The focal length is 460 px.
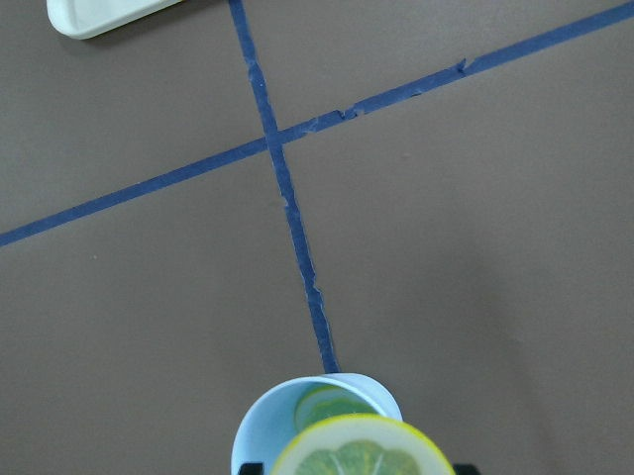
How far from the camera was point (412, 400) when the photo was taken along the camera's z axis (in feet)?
0.87

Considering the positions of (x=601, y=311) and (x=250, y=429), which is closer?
(x=250, y=429)

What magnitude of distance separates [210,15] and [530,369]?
32.0 cm

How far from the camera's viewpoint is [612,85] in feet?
0.87

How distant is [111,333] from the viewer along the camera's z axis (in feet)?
1.04

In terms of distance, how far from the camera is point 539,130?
270 mm

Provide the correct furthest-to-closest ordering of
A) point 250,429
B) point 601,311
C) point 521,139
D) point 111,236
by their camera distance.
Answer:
point 111,236 → point 521,139 → point 601,311 → point 250,429

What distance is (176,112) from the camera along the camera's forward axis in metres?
0.33

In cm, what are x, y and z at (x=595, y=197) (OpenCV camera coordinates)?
(15.6, -2.2, 25.7)

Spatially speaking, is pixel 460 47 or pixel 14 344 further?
pixel 14 344

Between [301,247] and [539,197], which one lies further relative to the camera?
[301,247]

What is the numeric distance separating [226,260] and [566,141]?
0.22 meters

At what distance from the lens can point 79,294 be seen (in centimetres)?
32.9

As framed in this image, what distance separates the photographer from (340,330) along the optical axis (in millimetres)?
281

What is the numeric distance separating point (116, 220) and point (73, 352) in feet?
0.32

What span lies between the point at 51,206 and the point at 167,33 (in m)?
0.16

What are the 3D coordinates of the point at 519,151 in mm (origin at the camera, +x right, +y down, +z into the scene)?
(119, -50, 271)

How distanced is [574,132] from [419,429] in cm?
19.4

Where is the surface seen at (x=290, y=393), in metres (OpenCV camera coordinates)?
(-0.013, 0.075, 0.218)

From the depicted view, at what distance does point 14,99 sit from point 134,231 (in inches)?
6.58

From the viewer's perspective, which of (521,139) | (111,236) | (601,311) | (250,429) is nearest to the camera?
(250,429)

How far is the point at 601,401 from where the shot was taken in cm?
24.2

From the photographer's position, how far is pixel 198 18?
1.119 feet
